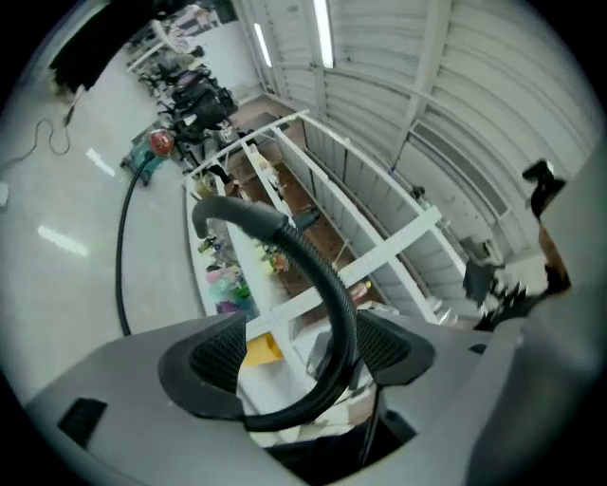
Q1. Give me the range from the camera to the spot at (409, 180). Give it in m.
A1. 1.49 m.

Q2. The spot at (313, 227) is how far from the camera? Give it in m.
A2. 1.67 m.

Q3. Guess how far the spot at (291, 345) is from the lens. Give it in m.
A3. 0.77 m.

Q4. What's the depth to the spot at (306, 192)? Give it in m.
A4. 1.86 m.

Q5. Depth of the spot at (361, 123) from the viewer? Give it in m.
A5. 1.94 m.

Q6. Where along the depth axis is the spot at (214, 160), counting from the camera? Give it in m.
A6. 1.52 m.

Q7. What's the camera's distance to the spot at (331, 124)? Give it in m.
A7. 2.33 m.

Q8. how far the spot at (291, 345) from the spot at (313, 227)
Give it in m.
A8. 1.22 m.

